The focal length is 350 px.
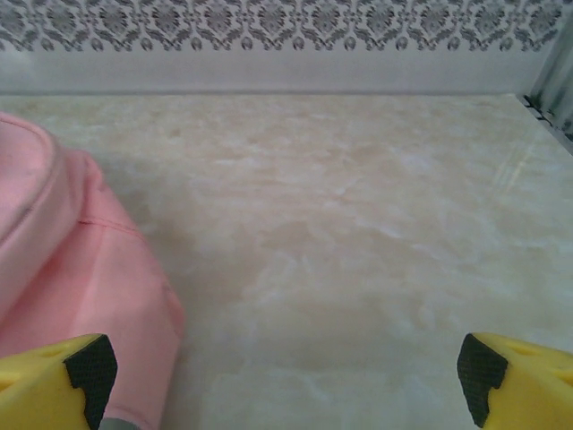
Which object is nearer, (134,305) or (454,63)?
(134,305)

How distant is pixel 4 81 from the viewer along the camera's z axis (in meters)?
0.442

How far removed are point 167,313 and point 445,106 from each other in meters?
0.360

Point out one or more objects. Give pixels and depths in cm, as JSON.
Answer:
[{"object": "patterned back wall", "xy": [269, 22], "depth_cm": 39.4}]

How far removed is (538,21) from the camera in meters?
0.385

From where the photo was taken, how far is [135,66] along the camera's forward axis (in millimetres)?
428

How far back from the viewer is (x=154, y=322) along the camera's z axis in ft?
0.485

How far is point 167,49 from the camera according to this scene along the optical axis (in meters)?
0.415

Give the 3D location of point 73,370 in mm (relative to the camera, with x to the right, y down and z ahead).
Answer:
(-47, 34, 78)

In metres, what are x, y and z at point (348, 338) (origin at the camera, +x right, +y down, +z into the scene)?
(0.034, 0.066, 0.194)

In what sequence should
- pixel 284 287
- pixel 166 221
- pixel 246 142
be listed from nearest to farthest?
pixel 284 287 < pixel 166 221 < pixel 246 142

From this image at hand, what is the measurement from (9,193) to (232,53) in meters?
0.338

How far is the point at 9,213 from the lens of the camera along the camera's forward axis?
13.2 cm

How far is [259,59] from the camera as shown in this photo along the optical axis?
0.420m

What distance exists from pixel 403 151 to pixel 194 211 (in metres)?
0.193

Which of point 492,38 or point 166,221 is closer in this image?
point 166,221

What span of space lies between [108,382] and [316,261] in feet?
0.513

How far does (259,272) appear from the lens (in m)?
0.227
